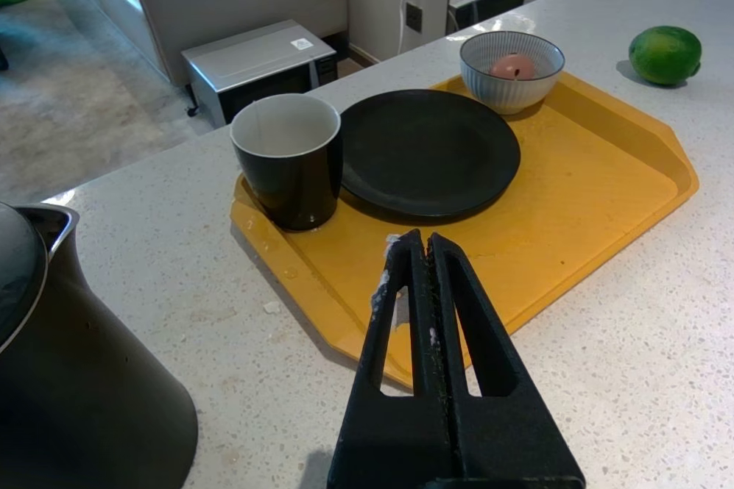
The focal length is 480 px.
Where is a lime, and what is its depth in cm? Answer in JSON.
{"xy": [665, 54], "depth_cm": 57.0}
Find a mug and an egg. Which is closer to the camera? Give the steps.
Mug: at (287, 165), depth: about 36.8 cm
Egg: at (513, 66), depth: about 54.6 cm
Compare the depths: 36.8 < 54.6
Closer: mug
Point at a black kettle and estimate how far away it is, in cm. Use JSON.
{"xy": [18, 368], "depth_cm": 17.6}
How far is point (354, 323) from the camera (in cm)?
34.7
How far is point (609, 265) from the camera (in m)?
0.42
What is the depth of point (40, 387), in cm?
18.8
